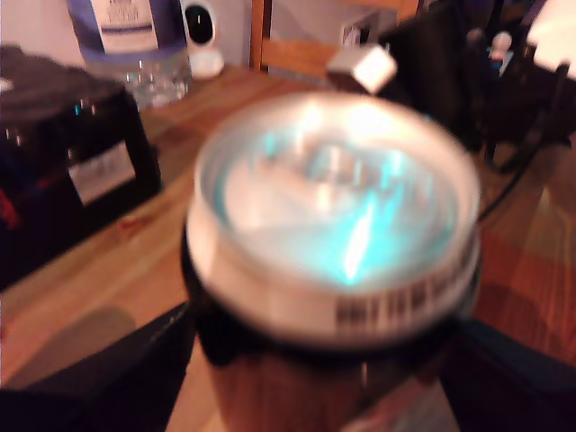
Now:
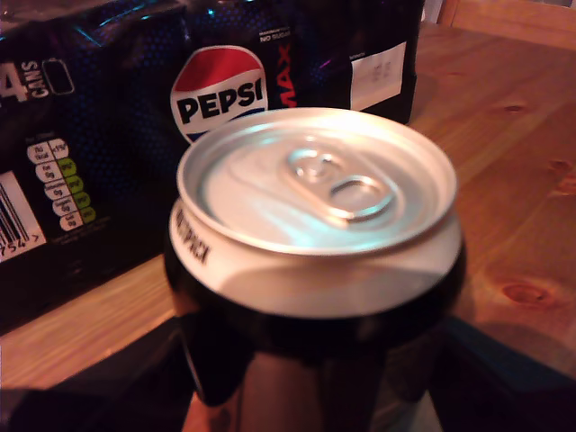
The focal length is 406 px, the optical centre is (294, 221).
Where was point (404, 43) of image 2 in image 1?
[122, 141]
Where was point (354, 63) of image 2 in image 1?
[71, 171]
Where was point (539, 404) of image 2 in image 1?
on the gripper
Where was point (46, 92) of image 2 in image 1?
out of view
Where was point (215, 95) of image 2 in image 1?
out of view
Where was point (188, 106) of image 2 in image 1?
out of view
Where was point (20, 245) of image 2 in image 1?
out of view
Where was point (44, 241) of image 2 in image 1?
out of view
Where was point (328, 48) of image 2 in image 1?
[39, 169]
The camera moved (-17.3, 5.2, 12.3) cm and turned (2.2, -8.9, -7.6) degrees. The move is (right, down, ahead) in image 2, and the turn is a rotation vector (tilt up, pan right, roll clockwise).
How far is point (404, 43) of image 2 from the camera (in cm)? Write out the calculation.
Same point in image 1: (122, 141)
Lens distortion: small
With the camera's turn undone = (122, 141) rotated by (-2.2, 8.9, 7.6) degrees = (203, 144)
Shift in x = 203 − 404 = -201 px
Pixels from centre = 203 − 294 = -91 px
Depth = (focal length × move right − pixels from centre × move ahead) ÷ shift = (406 × (-17.3) − (-91) × 12.3) ÷ (-201) = (-7023.8 − (-1119.3)) ÷ (-201) = -5904.5 ÷ (-201) = 29.4 cm
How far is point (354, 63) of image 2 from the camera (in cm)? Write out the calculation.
Same point in image 1: (71, 171)
Lens distortion: small
With the camera's turn undone = (71, 171) rotated by (-2.2, 8.9, 7.6) degrees = (155, 167)
Shift in x = 155 − 354 = -199 px
Pixels from centre = 155 − 294 = -139 px
Depth = (focal length × move right − pixels from centre × move ahead) ÷ shift = (406 × (-17.3) − (-139) × 12.3) ÷ (-199) = (-7023.8 − (-1709.7)) ÷ (-199) = -5314.1 ÷ (-199) = 26.7 cm
